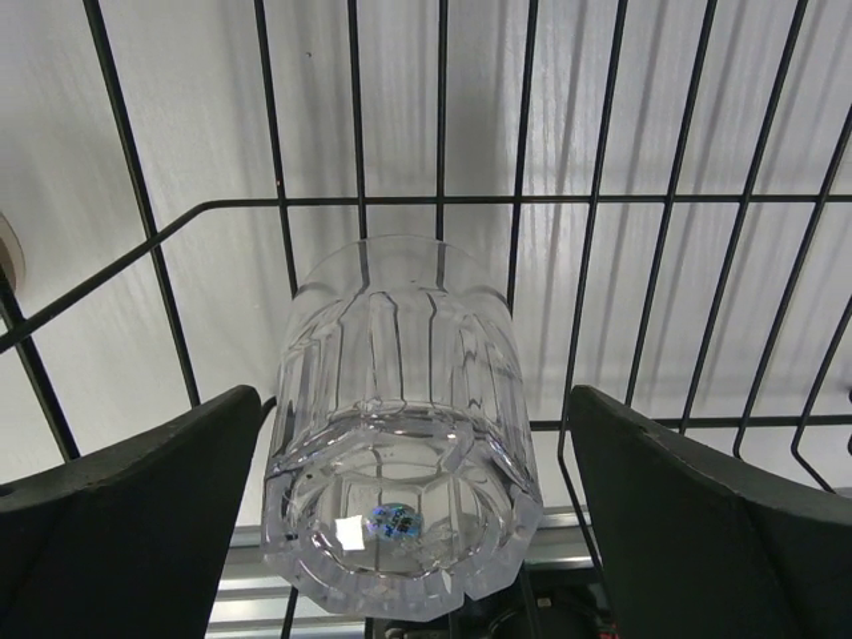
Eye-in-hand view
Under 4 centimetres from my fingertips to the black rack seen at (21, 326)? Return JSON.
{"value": false}
